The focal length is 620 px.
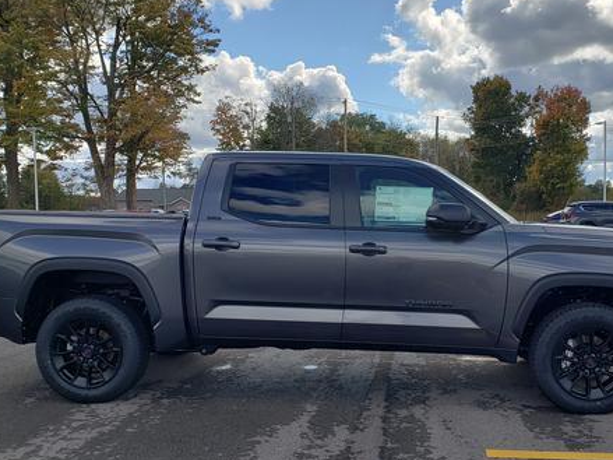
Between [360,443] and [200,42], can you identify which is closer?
[360,443]

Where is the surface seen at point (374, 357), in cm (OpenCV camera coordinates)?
(73, 135, 652)

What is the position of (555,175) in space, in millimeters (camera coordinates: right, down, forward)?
(22023, -4849, 53741)

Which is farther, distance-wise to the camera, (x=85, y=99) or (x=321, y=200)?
(x=85, y=99)

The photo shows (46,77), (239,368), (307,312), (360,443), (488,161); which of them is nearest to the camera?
(360,443)

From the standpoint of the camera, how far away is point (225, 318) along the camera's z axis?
4.80 metres

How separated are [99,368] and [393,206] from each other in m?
2.65

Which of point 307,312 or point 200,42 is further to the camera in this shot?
point 200,42

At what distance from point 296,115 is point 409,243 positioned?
2334 inches

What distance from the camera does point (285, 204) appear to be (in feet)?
16.1

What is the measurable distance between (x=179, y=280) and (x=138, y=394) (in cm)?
115

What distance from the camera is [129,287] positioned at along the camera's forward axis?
204 inches

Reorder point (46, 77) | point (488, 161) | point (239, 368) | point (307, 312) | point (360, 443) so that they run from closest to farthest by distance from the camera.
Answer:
1. point (360, 443)
2. point (307, 312)
3. point (239, 368)
4. point (46, 77)
5. point (488, 161)

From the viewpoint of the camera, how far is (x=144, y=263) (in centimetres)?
484

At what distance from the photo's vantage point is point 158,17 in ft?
128

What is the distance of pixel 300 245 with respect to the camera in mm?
4708

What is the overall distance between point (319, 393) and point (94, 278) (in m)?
2.03

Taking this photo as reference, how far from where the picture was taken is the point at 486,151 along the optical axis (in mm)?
60596

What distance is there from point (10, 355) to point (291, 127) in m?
56.5

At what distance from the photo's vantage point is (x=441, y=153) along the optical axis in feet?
248

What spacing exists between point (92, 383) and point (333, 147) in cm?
6048

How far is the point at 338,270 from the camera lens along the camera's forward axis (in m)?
4.65

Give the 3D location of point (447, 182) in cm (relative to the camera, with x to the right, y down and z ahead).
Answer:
(109, -37, 474)
